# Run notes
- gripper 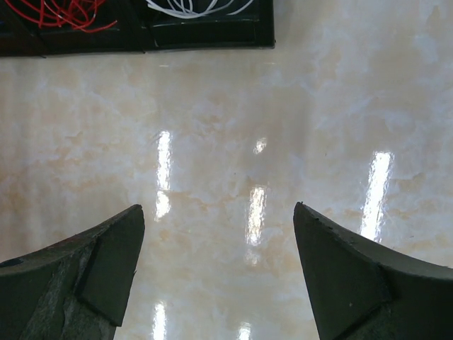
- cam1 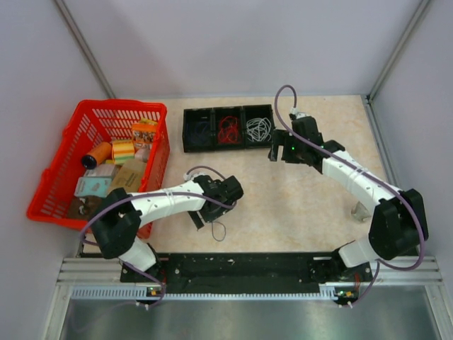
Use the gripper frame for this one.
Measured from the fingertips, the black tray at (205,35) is 0.16 metres away.
